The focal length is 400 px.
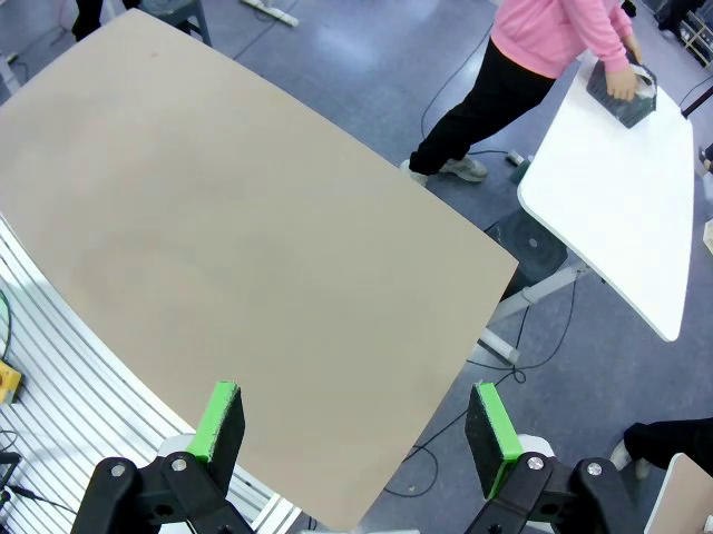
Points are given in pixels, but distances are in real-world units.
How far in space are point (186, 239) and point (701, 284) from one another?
3.097m

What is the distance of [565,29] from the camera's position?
35.38 inches

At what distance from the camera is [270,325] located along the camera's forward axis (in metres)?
0.627

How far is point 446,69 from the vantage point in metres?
2.214

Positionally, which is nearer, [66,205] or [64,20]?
[66,205]

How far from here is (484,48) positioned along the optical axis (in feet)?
7.812

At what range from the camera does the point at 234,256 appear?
0.652 m

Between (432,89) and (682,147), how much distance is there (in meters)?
1.402

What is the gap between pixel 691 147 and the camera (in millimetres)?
1170

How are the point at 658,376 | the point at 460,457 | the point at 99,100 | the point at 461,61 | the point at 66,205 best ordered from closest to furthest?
the point at 66,205
the point at 99,100
the point at 460,457
the point at 658,376
the point at 461,61

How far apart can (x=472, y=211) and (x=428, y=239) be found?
1236 mm

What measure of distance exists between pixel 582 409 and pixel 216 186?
1.821 meters

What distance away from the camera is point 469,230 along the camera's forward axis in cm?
76.6

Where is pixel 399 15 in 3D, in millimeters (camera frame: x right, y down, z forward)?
(280, -1775, 2336)

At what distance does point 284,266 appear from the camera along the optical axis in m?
0.665

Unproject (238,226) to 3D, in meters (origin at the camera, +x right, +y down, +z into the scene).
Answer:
(-0.205, -0.085, 0.672)

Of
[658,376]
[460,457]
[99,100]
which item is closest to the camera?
[99,100]

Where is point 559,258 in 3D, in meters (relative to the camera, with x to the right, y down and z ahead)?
(0.749, -0.064, 1.374)

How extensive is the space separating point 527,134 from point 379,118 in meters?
0.920

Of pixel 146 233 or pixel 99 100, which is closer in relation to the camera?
pixel 146 233

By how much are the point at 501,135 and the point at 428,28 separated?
96.6 centimetres

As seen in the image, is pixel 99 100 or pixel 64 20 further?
pixel 64 20

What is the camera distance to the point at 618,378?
173.5 centimetres
